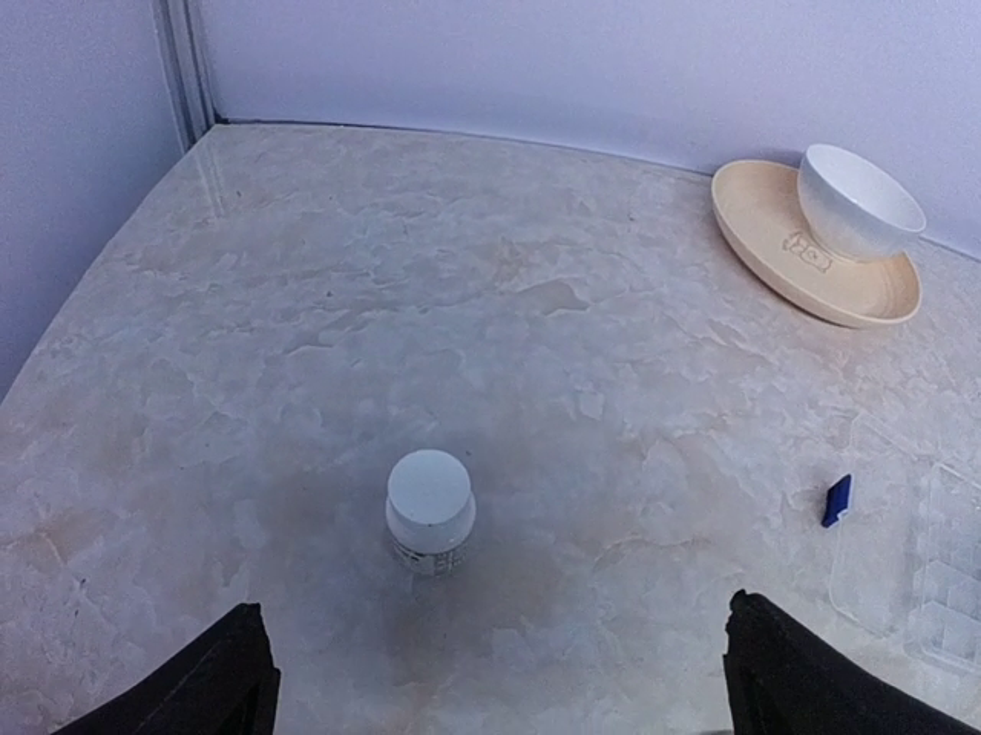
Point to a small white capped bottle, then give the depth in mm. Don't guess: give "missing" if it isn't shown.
[426, 512], 174 mm
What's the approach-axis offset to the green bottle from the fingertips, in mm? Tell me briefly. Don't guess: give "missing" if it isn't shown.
missing
